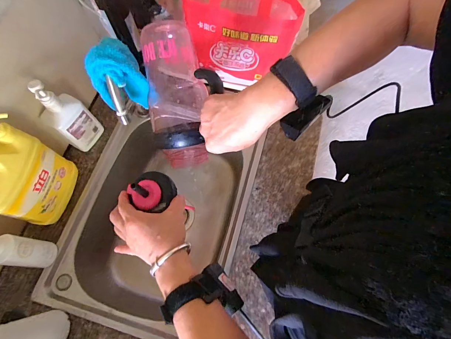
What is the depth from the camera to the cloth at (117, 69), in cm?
44.7
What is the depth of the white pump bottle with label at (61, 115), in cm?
55.5
